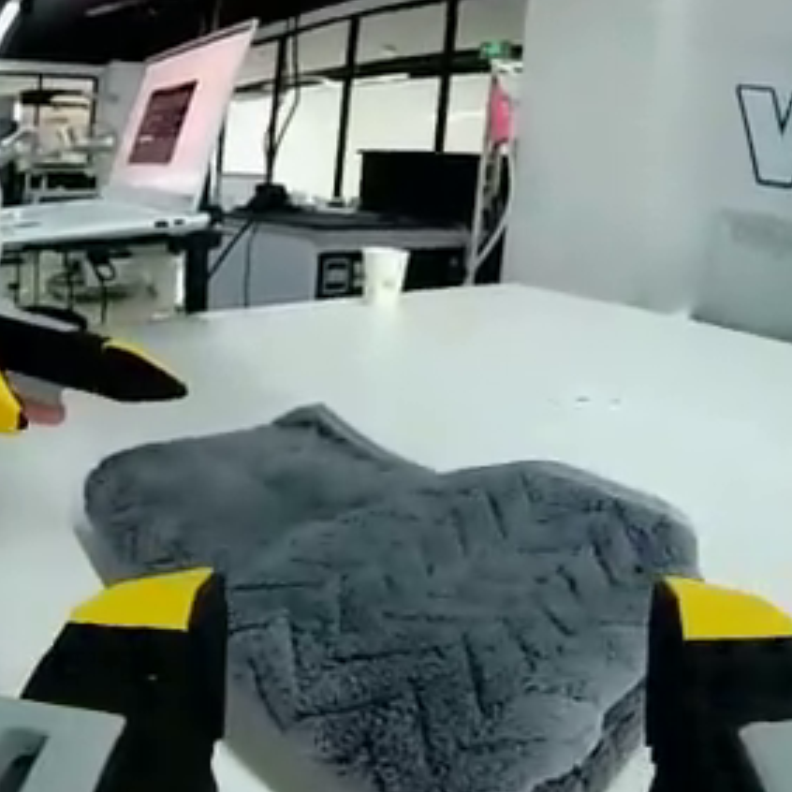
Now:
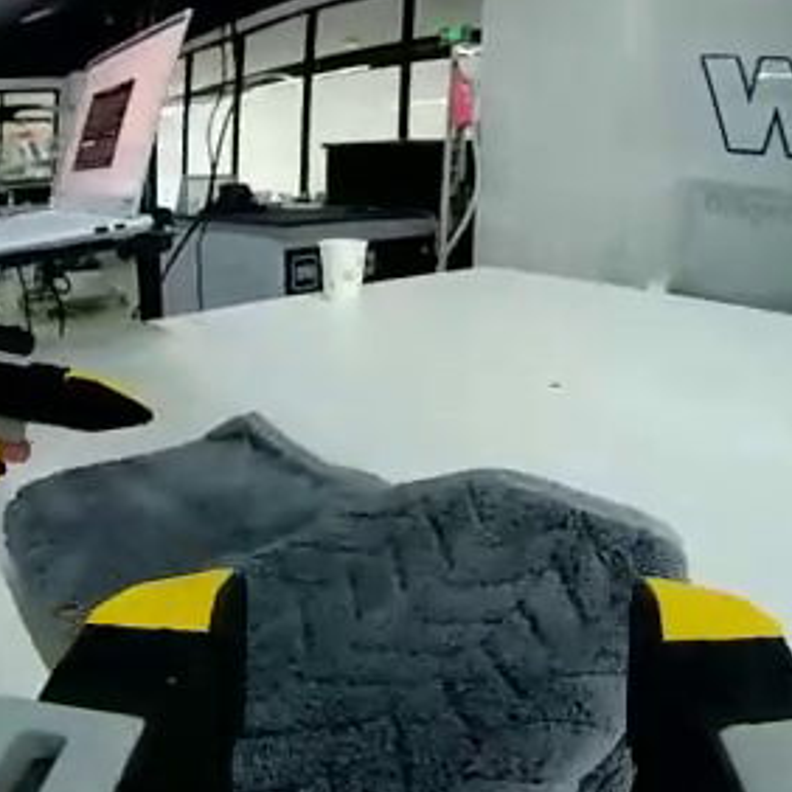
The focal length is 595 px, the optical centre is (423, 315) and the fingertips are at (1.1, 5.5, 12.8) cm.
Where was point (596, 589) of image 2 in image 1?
[624, 560]
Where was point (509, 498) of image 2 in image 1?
[555, 484]
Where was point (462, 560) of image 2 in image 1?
[513, 532]
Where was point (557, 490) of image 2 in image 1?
[594, 480]
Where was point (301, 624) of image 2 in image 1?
[382, 576]
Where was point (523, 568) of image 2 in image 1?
[564, 541]
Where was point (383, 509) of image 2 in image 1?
[447, 488]
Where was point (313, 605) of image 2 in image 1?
[390, 561]
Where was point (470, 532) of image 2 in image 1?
[521, 510]
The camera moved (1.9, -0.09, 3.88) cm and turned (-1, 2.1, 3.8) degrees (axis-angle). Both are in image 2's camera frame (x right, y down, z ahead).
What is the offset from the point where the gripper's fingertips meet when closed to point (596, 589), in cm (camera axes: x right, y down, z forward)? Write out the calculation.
In image 1: (624, 560)
Lens distortion: large, but it has little effect on this depth
With the camera's turn undone = (624, 560) rotated by (1, -2.1, -3.8) degrees = (614, 532)
Shift in y = 532 − 589 = -57 px
Pixels from centre = 532 − 315 = 217 px
Depth = (focal length × move down − pixels from centre × move ahead) / shift = (595 × (-0.09) − 217 × 3.88) / (-57) = (-53.55 − 841.96) / (-57) = -895.51 / (-57) = 15.7 cm
Right of the camera ≈ 5.1 cm
Down from the camera ≈ 8.1 cm
Offset = (right, down, depth) − fingertips = (5.1, 8.1, 15.7) − (1.1, 5.5, 12.8) = (4.0, 2.6, 2.9) cm
If I closed now, would that point be between the fingertips? no
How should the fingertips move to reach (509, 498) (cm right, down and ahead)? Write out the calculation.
In image 1: (555, 484)
Lens distortion: small
With the camera's turn undone = (555, 484) rotated by (1, -2.1, -3.8) degrees = (542, 463)
Shift in y = 463 − 498 = -35 px
Pixels from centre = 463 − 315 = 148 px
Depth = (focal length × move down − pixels from centre × move ahead) / shift = (595 × (-0.09) − 148 × 3.88) / (-35) = (-53.55 − 574.24) / (-35) = -627.79 / (-35) = 17.9 cm
Right of the camera ≈ 2.7 cm
Down from the camera ≈ 5.7 cm
Offset = (right, down, depth) − fingertips = (2.7, 5.7, 17.9) − (1.1, 5.5, 12.8) = (1.6, 0.2, 5.1) cm
If I closed now, would that point be between the fingertips? no
